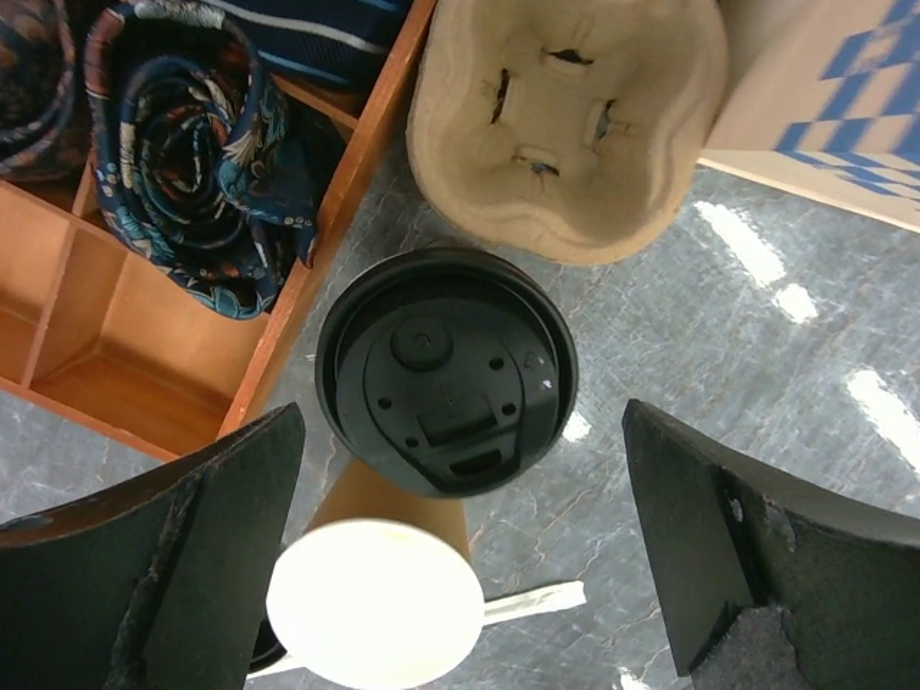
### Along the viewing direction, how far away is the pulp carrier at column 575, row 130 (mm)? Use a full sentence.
The camera sees the pulp carrier at column 575, row 130 at a depth of 239 mm.

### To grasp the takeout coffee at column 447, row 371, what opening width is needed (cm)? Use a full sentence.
For the takeout coffee at column 447, row 371, the width is 8.4 cm.

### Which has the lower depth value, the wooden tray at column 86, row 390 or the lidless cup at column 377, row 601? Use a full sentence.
Checking the wooden tray at column 86, row 390 against the lidless cup at column 377, row 601, the one with less depth is the lidless cup.

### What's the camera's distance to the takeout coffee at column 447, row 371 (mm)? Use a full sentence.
The takeout coffee at column 447, row 371 is at a depth of 176 mm.

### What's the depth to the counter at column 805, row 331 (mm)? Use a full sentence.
The counter at column 805, row 331 lies at roughly 279 mm from the camera.

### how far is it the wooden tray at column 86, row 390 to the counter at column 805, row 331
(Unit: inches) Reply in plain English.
Straight-line distance, the wooden tray at column 86, row 390 to the counter at column 805, row 331: 13.7 in.

